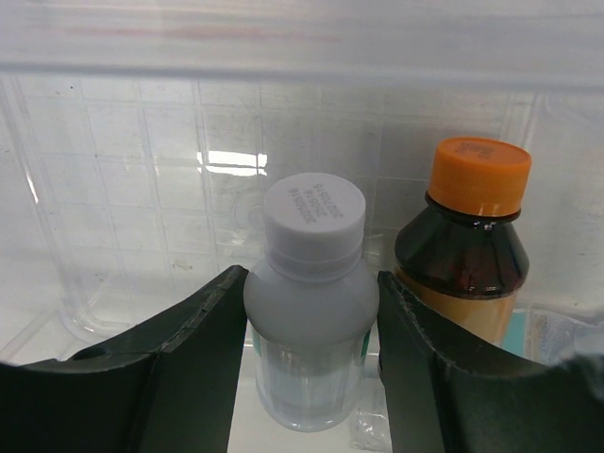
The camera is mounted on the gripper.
Are both of these false from the camera's view: 'the orange cap at (482, 165) is left of the gripper' and 'the gripper is right of the orange cap at (482, 165)'? yes
If I poke the brown bottle at (460, 254) on its right side, will it slide toward the centre of the photo? yes
